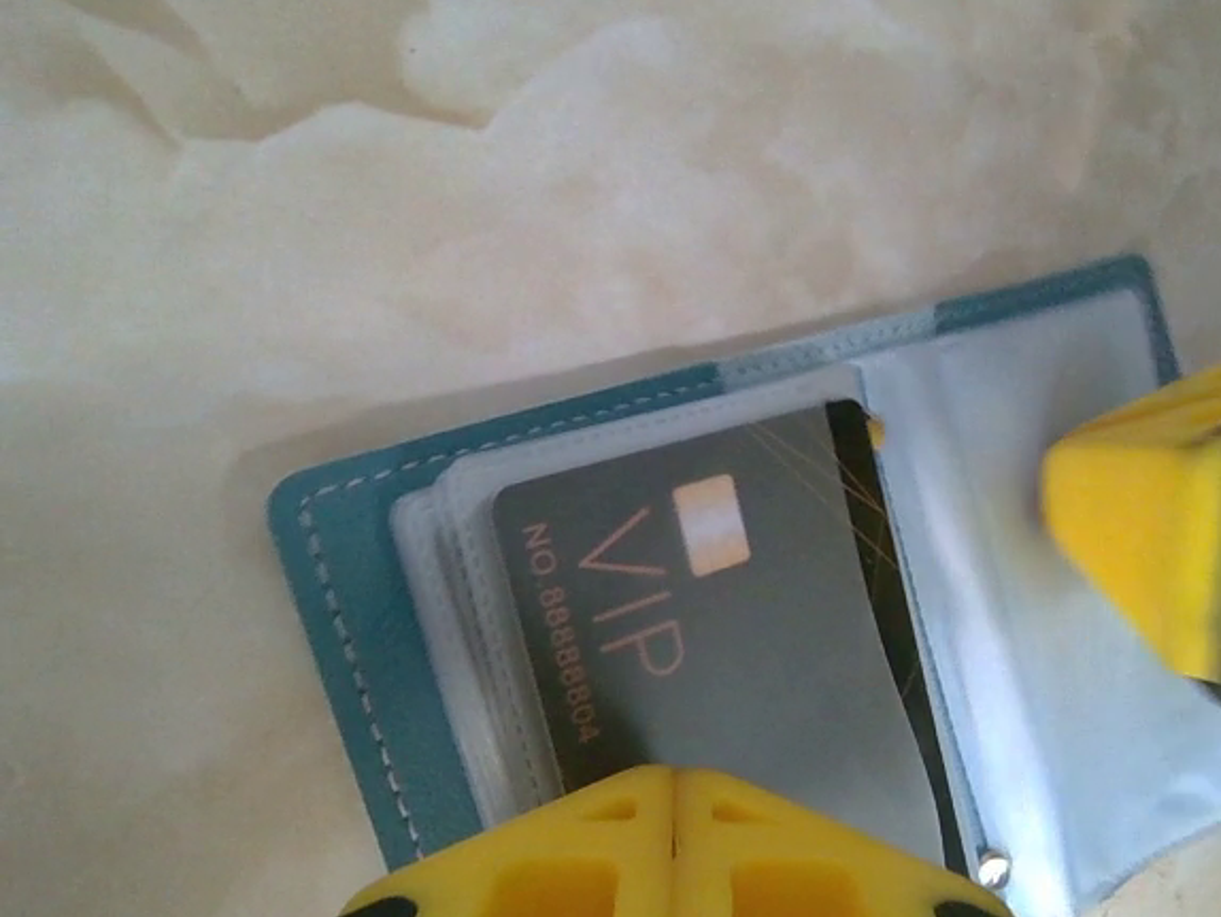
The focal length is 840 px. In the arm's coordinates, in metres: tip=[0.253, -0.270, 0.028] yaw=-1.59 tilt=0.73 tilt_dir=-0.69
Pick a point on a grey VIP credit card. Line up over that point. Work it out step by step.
Grey VIP credit card: at (703, 628)
Where the gripper would land: (612, 783)
Gap right in the image ≈ 0.010 m
Gap up in the image ≈ 0.020 m
Image right, in the arm's axes = (cos(yaw), sin(yaw)) = (cos(-1.59), sin(-1.59)) = (-0.019, -1.000)
Image up, in the arm's axes = (-sin(yaw), cos(yaw)) = (1.000, -0.019)
Move = gap right × image right + gap up × image up = 0.010 × (-0.019, -1.000) + 0.020 × (1.000, -0.019) = (0.020, -0.010) m
Goal = tip + move = (0.253, -0.270) + (0.020, -0.010) = (0.273, -0.280) m
Distance to move = √(0.020² + (-0.010)²) = 0.022 m
Lined up to begin with (within 0.02 m)? 0.022 ≥ 0.02, so no
